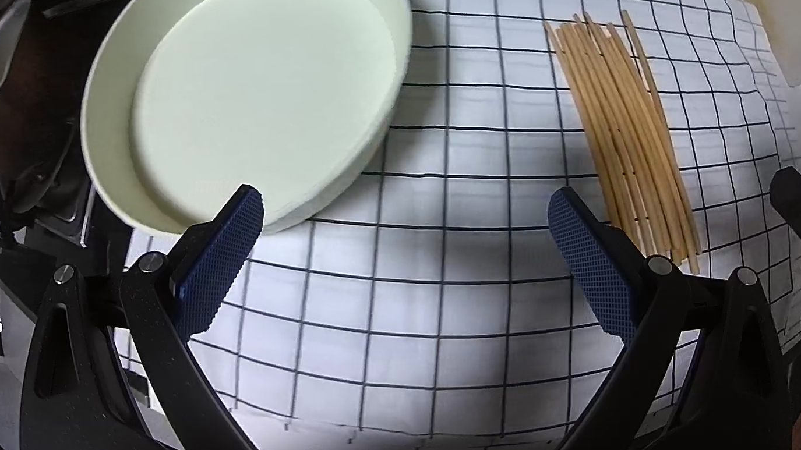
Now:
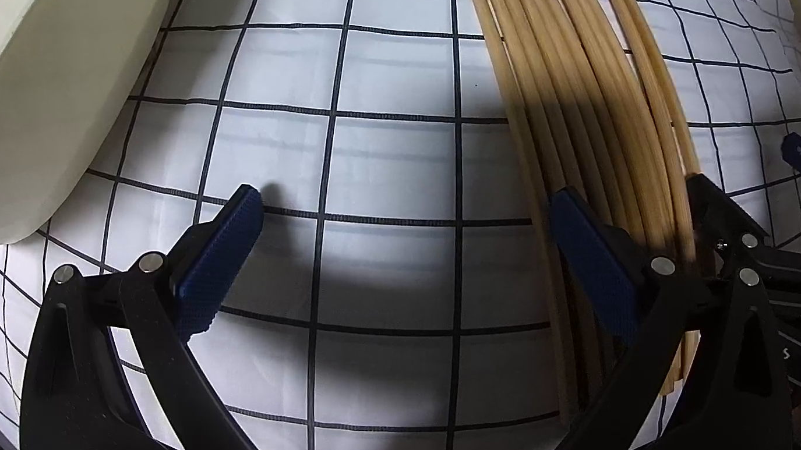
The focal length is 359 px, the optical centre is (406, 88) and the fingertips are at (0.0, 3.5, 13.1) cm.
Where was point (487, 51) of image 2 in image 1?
[573, 101]
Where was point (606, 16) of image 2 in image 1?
[630, 72]
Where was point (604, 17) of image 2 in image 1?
[629, 73]
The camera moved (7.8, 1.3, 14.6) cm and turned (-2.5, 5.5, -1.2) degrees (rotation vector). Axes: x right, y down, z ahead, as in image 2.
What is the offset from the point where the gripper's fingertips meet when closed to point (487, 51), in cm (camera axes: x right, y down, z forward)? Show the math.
Match in image 1: (573, 101)
Lens distortion: too large to triangulate
Estimated depth ≈ 14.9 cm
Right of the camera ≈ 3.5 cm
Down from the camera ≈ -1.6 cm
Offset = (right, down, depth) - fingertips = (3.5, -1.6, 14.9) - (0.0, 3.5, 13.1) = (3.5, -5.1, 1.8) cm
Between the fingers? no
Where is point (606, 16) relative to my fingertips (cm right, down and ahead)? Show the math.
Match in image 1: (630, 72)
Lens distortion: too large to triangulate
Estimated depth ≈ 16.2 cm
Right of the camera ≈ 10.3 cm
Down from the camera ≈ -3.7 cm
Offset = (right, down, depth) - fingertips = (10.3, -3.7, 16.2) - (0.0, 3.5, 13.1) = (10.3, -7.2, 3.1) cm
Between the fingers? no
